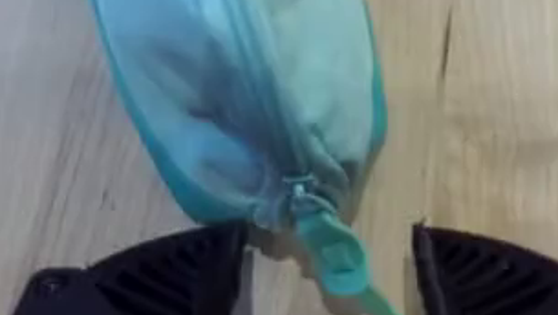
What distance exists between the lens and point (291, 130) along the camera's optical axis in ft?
0.595

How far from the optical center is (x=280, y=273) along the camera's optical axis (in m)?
0.226

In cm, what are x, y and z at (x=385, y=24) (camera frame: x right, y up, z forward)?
(4.1, 5.1, 25.8)

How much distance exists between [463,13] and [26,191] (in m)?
0.175

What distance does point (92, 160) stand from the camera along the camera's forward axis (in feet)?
0.787

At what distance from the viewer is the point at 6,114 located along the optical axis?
0.808 ft

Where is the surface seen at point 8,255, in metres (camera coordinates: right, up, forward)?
(-0.090, -0.033, 0.229)

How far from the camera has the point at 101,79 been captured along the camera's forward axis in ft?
0.822

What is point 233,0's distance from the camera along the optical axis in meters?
0.183

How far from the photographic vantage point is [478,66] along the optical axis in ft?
0.828

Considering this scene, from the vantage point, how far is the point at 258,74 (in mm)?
181

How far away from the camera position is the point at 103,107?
24.7 cm

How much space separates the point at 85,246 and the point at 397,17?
14.3 centimetres

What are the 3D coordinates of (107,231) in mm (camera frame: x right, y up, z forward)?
(-58, -25, 231)

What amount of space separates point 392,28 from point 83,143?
0.123 meters
